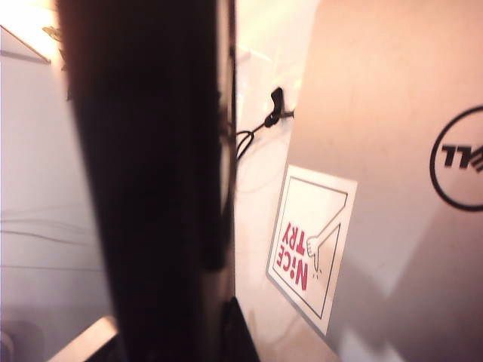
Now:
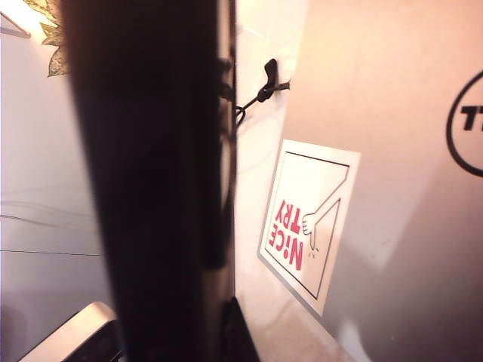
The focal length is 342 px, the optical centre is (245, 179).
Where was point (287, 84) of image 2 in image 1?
[292, 113]
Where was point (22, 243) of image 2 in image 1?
[39, 261]
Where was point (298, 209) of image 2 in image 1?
[303, 232]
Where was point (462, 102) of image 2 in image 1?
[442, 142]
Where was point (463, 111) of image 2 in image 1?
[443, 149]
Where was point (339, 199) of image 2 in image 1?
[340, 224]
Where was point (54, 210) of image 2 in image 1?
[70, 228]
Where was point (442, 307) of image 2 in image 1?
[430, 326]
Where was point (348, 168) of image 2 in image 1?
[346, 196]
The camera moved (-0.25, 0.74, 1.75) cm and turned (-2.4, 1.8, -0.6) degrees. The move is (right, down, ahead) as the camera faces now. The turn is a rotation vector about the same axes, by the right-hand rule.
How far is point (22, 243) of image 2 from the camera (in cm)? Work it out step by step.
Match in image 1: (39, 261)
Lens distortion: small
Corrected for the turn = (39, 261) rotated by (2.4, -1.8, 0.6) degrees = (25, 245)
Disparity in x = 25 - 22 = 3 px, too small to triangulate
Depth ≈ 97.3 cm
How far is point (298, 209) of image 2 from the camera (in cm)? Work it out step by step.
Match in image 1: (303, 232)
Lens distortion: small
Corrected for the turn = (303, 232) rotated by (2.4, -1.8, 0.6) degrees = (291, 218)
Disparity in y = 218 - 209 = 9 px, too small to triangulate
Depth ≈ 22.4 cm
